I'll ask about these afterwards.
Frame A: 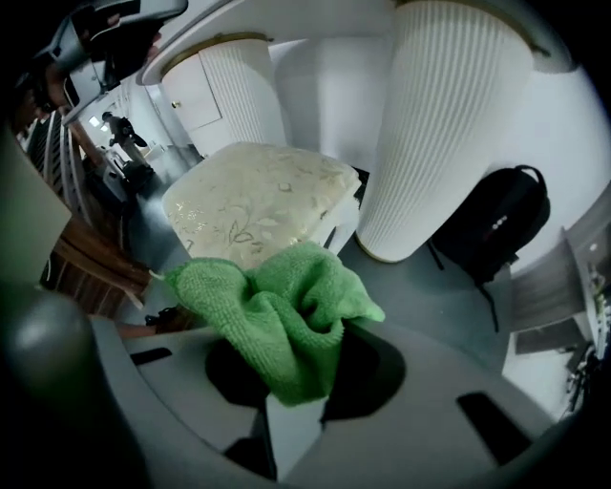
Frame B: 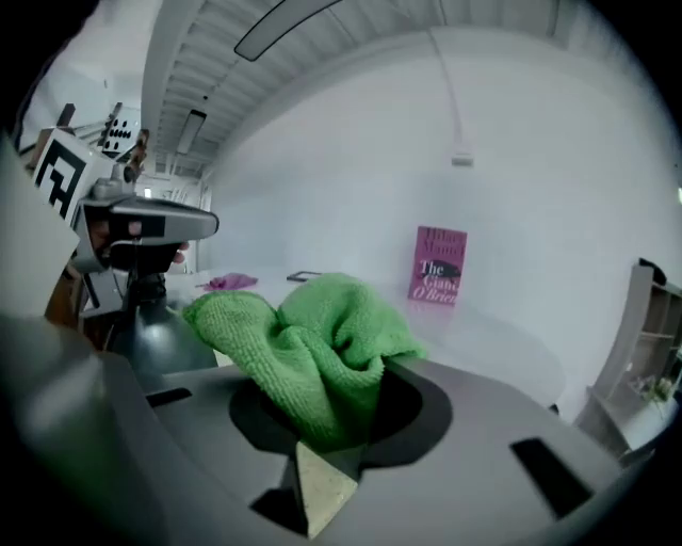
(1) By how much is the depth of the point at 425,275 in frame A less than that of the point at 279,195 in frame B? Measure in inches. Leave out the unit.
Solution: 22
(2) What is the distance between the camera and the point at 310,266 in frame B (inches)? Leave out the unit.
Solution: 37
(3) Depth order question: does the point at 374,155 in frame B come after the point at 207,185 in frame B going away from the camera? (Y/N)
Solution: N
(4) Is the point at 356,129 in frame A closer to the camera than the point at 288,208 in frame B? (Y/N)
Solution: Y
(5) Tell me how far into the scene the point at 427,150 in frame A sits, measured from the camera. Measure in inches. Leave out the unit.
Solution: 8
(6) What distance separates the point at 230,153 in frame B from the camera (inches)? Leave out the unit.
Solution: 63
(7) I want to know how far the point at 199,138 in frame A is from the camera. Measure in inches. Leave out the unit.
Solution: 15
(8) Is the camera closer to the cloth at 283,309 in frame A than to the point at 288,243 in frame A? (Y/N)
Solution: Y
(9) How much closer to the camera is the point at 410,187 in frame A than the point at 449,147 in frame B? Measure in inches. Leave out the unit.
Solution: 9
